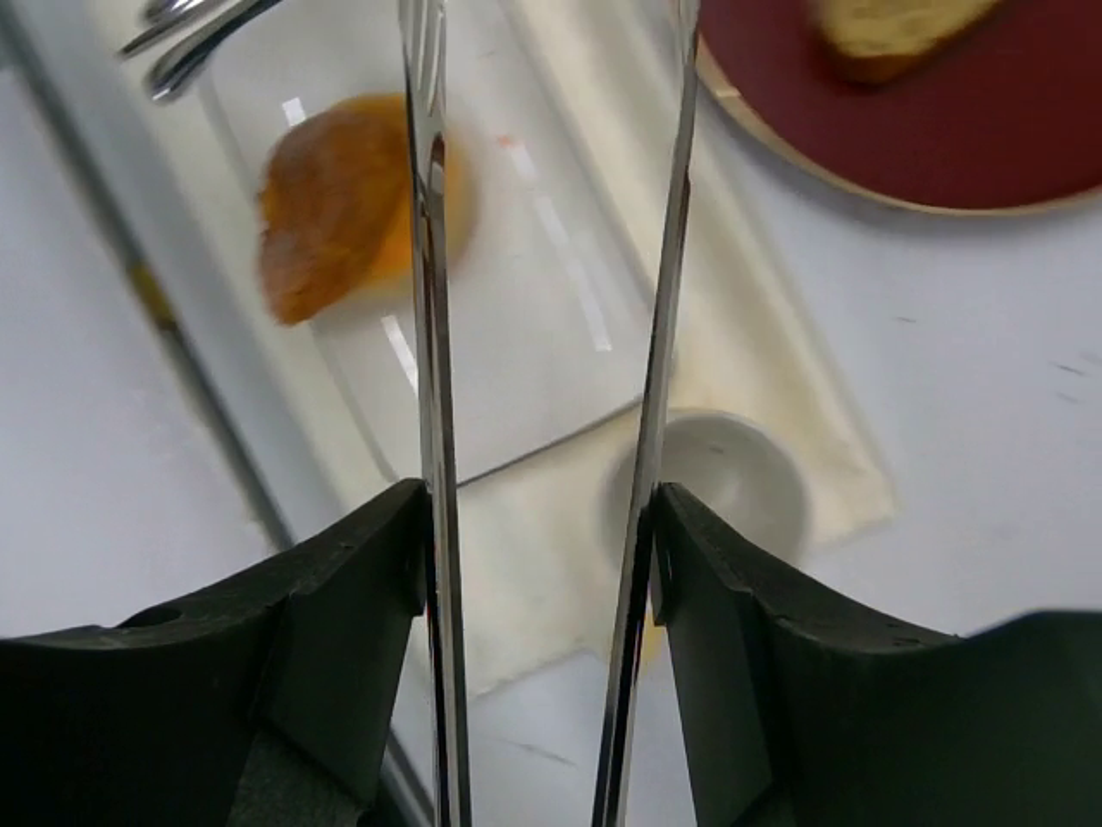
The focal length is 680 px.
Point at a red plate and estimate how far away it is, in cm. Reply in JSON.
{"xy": [992, 128], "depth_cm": 32.2}
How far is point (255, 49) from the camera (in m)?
0.33
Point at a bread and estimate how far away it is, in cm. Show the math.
Location: (334, 197)
Edge pixels: (334, 107), (334, 302)
Size in pixels = 302 - 107 = 195 px
Actual size ≈ 8.5 cm
Distance from the camera = focal length * actual size / size in pixels = 680 * 8.5 / 195 = 29.6 cm
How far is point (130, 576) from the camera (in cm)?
38.1
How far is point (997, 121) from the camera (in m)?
0.32
